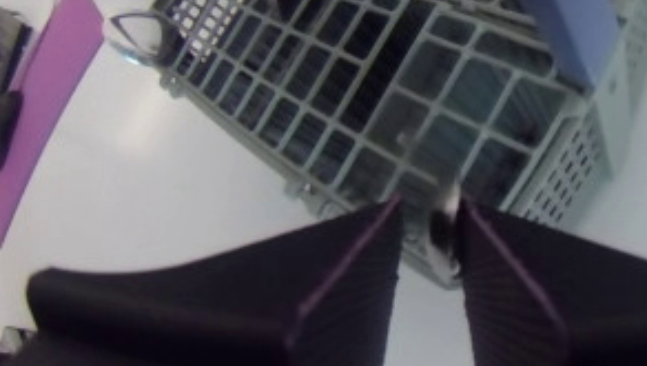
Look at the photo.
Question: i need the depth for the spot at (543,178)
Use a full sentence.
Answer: The spot at (543,178) appears at a camera distance of 11.9 cm.

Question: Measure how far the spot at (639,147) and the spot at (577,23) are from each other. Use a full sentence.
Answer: In the real scene, the spot at (639,147) and the spot at (577,23) are separated by 14.8 cm, point to point.

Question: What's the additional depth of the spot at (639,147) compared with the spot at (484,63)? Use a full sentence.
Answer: Relative to the camera, the spot at (639,147) is deeper than the spot at (484,63) by 7.2 cm.

